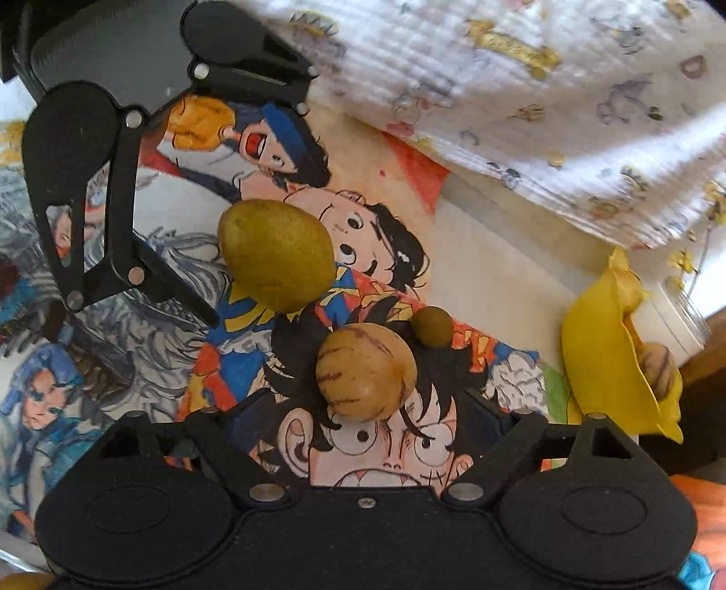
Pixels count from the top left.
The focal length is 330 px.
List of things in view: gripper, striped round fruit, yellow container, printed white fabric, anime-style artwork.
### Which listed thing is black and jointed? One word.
Gripper

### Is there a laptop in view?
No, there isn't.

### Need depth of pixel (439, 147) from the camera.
about 26.7 cm

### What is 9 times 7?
Nine times seven is 63.

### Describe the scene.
A black gripper reaches over a surface covered in colorful anime-style artwork, where several round fruit-like items rest. A yellow container holding more items stands to the right, beside a white container. White fabric with small printed figures hangs across the top.

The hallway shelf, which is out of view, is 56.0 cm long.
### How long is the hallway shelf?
The hallway shelf is 56.0 cm long.

